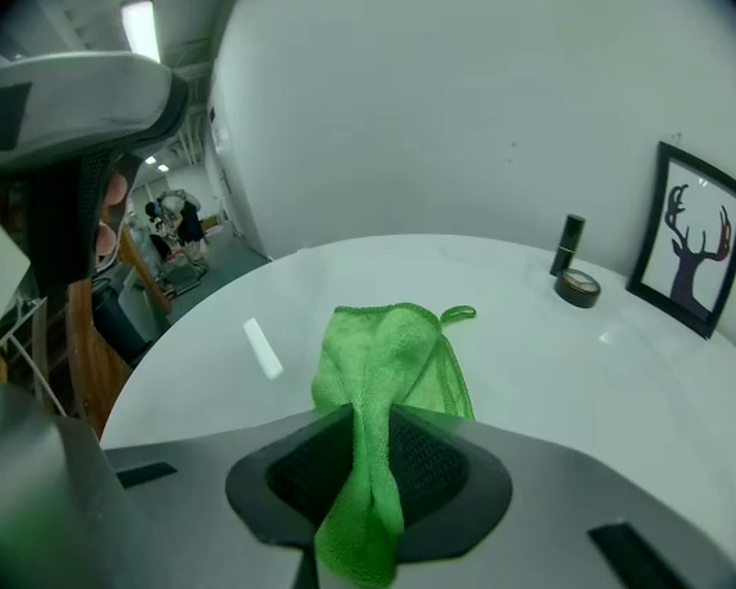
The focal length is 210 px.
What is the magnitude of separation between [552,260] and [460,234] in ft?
0.67

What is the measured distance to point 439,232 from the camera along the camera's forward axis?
1.462 feet

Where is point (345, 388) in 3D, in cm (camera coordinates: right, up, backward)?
(-1.4, -5.4, -11.5)

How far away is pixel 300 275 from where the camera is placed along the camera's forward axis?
0.886 feet

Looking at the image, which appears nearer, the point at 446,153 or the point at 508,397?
the point at 508,397

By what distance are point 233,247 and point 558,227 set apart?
12.765 ft

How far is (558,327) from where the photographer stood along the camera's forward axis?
0.475 ft

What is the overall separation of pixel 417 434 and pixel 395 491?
4.6cm

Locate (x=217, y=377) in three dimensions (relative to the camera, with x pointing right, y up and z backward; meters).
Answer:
(-0.130, -0.069, -0.151)

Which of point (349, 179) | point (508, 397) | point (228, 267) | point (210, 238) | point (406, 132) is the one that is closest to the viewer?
point (508, 397)

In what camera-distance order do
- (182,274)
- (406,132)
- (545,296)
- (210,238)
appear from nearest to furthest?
(545,296), (406,132), (182,274), (210,238)

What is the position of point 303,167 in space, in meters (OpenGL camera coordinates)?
(-0.268, 0.529, -0.791)

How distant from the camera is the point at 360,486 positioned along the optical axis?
0.09 meters

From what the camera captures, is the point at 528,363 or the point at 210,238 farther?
the point at 210,238

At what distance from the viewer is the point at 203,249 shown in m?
3.25

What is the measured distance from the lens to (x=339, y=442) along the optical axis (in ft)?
0.30

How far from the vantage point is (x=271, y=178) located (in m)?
1.12

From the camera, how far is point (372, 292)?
0.22 metres

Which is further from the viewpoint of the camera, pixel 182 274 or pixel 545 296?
pixel 182 274

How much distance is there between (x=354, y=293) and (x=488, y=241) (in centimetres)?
22.5

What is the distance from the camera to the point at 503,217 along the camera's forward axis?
324mm

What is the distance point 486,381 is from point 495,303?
3.47 inches

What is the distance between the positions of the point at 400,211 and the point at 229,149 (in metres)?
2.23
